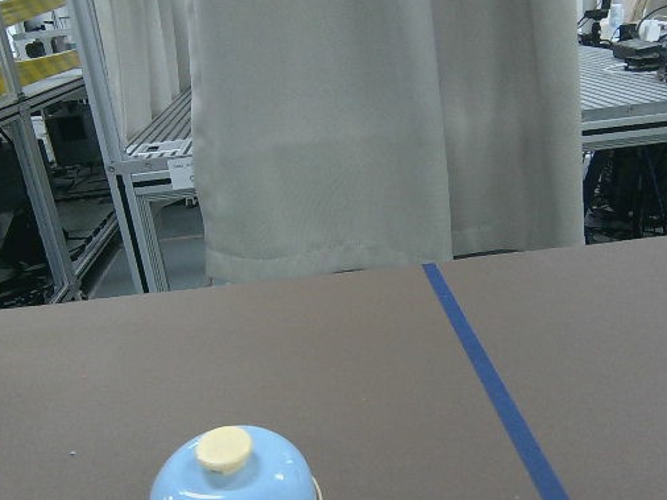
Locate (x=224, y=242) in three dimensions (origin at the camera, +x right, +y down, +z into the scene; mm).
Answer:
(-182, -13, 1020)

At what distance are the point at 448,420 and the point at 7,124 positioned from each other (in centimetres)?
207.9

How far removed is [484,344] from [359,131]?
2.236 ft

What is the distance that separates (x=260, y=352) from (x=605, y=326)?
19.5 centimetres

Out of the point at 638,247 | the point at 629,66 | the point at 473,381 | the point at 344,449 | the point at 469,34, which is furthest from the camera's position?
the point at 629,66

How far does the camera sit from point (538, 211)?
3.325 ft

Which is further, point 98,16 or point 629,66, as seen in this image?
point 629,66

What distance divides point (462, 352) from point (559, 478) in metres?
0.097

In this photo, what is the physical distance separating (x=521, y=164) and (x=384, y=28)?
319mm

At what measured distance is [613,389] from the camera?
29.3 centimetres

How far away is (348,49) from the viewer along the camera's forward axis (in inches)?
36.68

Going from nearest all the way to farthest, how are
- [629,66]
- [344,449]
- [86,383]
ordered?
1. [344,449]
2. [86,383]
3. [629,66]

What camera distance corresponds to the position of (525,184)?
3.360 ft

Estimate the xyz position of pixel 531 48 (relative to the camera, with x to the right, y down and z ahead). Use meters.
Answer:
(0.292, -0.297, 0.908)

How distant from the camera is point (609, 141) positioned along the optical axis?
3.387 ft

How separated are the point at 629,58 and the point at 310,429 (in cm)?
130.3

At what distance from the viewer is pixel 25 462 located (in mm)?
283

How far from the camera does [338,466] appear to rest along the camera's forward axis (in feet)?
0.863

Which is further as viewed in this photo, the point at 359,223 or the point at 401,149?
the point at 359,223

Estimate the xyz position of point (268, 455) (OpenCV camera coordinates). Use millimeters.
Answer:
(-23, 73, 217)

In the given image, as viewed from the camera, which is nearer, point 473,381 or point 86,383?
point 473,381

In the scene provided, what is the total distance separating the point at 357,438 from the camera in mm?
279

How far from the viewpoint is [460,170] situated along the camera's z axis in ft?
3.331
